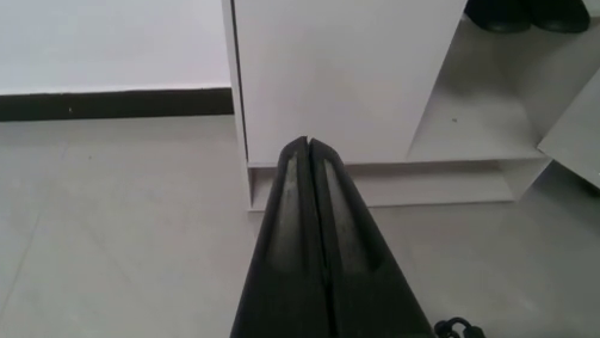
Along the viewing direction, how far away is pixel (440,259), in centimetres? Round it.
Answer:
approx. 59 cm
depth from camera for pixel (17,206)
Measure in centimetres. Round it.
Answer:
approx. 59 cm
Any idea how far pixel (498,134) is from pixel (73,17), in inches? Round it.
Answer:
approx. 26 in
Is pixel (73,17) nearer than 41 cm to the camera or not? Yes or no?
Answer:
no
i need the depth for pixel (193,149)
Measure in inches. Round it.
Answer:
approx. 27 in
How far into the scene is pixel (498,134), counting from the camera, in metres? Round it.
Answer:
approx. 0.57 m
